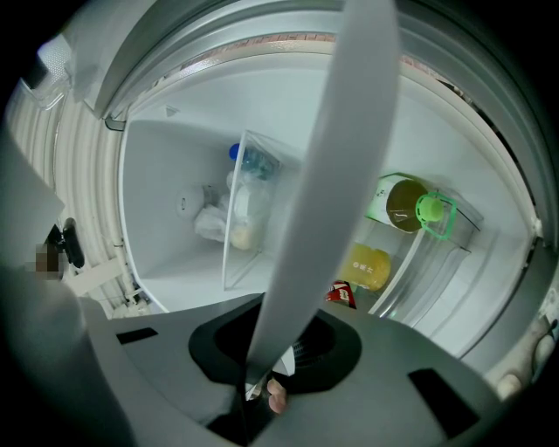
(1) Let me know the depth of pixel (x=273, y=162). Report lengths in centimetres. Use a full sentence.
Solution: Pixel (x=273, y=162) sits 41.7 cm from the camera.
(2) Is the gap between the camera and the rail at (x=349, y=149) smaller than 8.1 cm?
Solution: yes
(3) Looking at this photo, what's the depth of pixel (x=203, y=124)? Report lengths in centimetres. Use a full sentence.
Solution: In camera coordinates, pixel (x=203, y=124) has a depth of 21.6 cm.
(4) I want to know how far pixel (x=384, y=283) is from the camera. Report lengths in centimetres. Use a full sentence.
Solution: Pixel (x=384, y=283) has a depth from the camera of 24.2 cm.
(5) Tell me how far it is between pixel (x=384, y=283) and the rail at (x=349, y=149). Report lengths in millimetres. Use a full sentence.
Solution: Taking depth into account, pixel (x=384, y=283) and the rail at (x=349, y=149) are 340 mm apart.
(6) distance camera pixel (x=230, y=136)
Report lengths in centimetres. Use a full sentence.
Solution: The camera is separated from pixel (x=230, y=136) by 27.7 cm.
